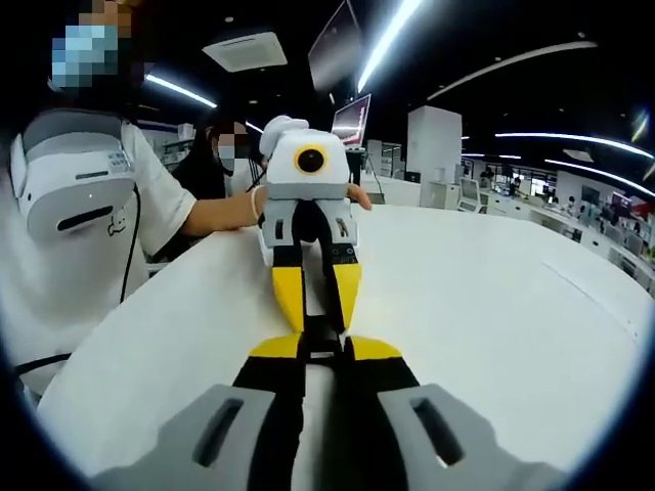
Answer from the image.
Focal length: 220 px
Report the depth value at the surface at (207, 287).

roughly 0.188 metres

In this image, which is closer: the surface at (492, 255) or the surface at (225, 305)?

the surface at (225, 305)

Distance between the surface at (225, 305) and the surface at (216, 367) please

roughly 0.068 metres

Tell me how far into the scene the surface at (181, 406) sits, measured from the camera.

roughly 0.072 metres

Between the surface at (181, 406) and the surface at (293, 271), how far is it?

roughly 0.124 metres

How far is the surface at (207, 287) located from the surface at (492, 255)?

roughly 0.403 metres

